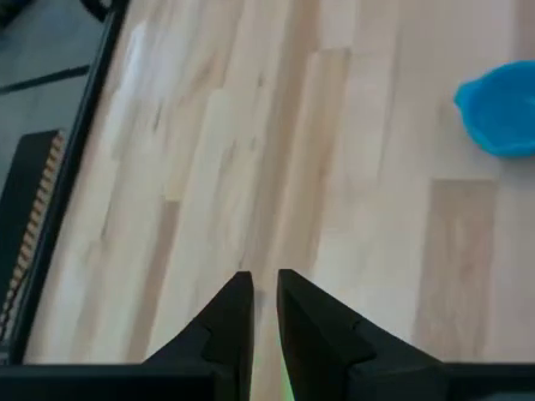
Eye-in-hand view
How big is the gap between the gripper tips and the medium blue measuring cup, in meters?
0.29
